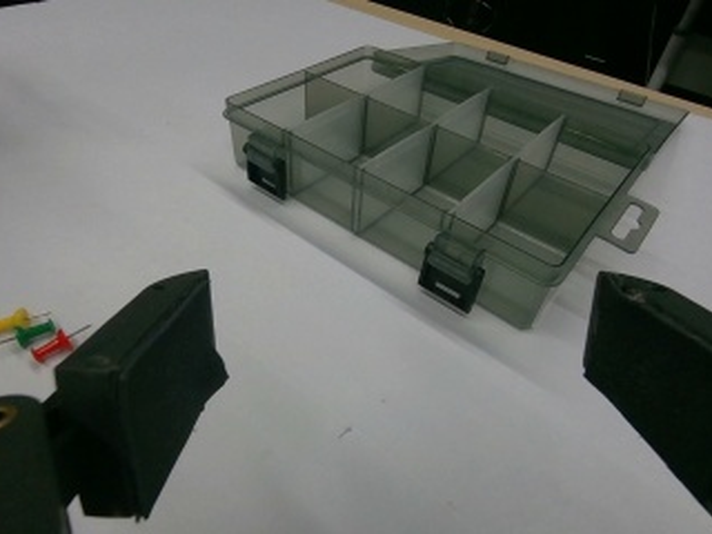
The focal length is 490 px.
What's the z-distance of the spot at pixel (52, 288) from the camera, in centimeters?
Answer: Its depth is about 21.6cm.
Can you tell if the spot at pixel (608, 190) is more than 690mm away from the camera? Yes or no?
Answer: No.
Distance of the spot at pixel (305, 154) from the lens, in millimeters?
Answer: I'd say 240mm.
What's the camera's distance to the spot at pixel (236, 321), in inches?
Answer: The depth is 8.2in.
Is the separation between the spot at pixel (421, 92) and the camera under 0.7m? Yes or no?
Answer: Yes.
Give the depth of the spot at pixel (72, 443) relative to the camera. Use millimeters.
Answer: The camera is 64mm from the spot at pixel (72, 443).
